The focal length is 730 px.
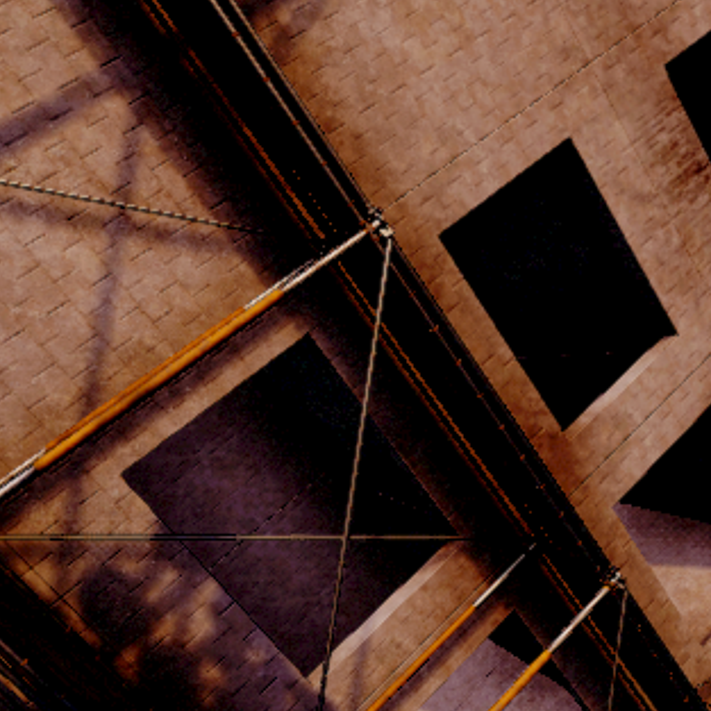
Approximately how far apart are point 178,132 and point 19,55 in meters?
1.32

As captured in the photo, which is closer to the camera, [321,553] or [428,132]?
[428,132]

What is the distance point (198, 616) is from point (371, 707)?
202 centimetres

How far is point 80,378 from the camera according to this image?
689cm

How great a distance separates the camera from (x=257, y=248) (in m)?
7.42

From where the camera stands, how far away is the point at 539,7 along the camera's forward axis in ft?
28.0

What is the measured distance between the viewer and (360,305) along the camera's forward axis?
748cm

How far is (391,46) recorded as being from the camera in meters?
7.94

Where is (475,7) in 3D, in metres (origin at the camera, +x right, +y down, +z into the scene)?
(1.39, -3.80, 8.27)

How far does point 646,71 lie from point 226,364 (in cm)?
636

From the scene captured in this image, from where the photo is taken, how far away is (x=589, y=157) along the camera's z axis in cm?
870

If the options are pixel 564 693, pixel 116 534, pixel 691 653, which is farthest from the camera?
pixel 564 693

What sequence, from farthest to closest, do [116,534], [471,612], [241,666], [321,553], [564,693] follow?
[321,553] → [564,693] → [471,612] → [241,666] → [116,534]

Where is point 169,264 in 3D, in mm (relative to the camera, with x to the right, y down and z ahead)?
(-1649, -794, 7158)

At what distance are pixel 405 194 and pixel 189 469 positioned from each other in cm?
893

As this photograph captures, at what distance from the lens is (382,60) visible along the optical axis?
311 inches

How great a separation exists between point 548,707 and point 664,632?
3.06 metres

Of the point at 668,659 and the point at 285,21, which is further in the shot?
the point at 285,21

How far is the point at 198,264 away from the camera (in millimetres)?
7239

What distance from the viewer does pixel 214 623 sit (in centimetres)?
714

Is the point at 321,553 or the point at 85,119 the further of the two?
the point at 321,553

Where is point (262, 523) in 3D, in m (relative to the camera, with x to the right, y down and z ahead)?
(-1.84, 3.56, 15.35)

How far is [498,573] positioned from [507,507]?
0.85 meters
